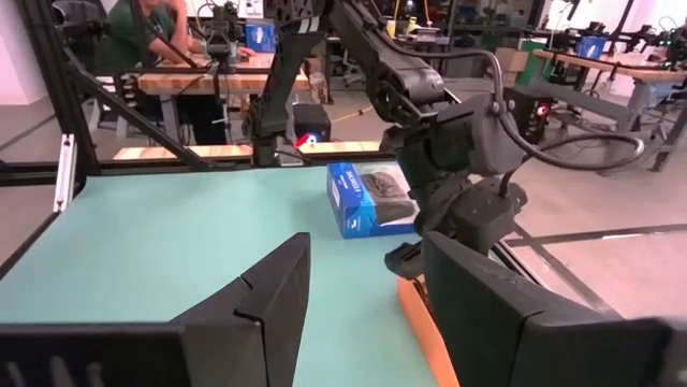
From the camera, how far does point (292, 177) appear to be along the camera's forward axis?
755 millimetres

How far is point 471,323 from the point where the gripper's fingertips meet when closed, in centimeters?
4.0

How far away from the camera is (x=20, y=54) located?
3.27 metres

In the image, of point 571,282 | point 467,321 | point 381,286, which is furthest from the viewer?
point 571,282

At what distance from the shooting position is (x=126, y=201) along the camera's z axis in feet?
2.15

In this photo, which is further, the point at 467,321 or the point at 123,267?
the point at 123,267

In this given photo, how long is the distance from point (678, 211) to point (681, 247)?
0.53 m

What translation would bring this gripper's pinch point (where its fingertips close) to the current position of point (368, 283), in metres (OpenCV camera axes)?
(0.029, 0.115, 0.390)

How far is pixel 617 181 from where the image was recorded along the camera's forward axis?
8.490ft

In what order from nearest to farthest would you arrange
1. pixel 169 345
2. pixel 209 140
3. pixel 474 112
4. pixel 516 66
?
pixel 169 345
pixel 474 112
pixel 209 140
pixel 516 66

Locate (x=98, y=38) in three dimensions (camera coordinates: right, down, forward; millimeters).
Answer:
(-1205, -752, 1705)

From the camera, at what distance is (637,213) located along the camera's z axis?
7.218 ft

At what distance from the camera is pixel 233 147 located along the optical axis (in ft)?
2.89

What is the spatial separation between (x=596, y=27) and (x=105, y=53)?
3.65 meters

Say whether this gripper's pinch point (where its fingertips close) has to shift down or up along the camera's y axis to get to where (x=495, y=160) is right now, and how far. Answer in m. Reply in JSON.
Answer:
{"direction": "up", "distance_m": 0.044}

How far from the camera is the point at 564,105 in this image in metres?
3.19

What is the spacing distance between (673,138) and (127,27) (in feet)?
12.68

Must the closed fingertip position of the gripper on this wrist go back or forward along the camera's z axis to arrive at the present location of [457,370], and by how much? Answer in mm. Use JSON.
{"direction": "back", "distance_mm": 26}

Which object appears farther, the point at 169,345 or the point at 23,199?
the point at 23,199

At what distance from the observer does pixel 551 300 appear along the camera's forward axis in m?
0.06

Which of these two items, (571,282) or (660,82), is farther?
(660,82)

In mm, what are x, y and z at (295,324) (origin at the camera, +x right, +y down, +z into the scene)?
(-11, 32, 84)

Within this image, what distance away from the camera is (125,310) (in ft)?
1.45

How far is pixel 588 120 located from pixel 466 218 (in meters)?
3.55

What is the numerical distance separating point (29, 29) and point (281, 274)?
78.1cm

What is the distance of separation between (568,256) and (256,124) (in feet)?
5.94

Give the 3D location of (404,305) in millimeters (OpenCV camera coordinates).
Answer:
(82, 151, 455)
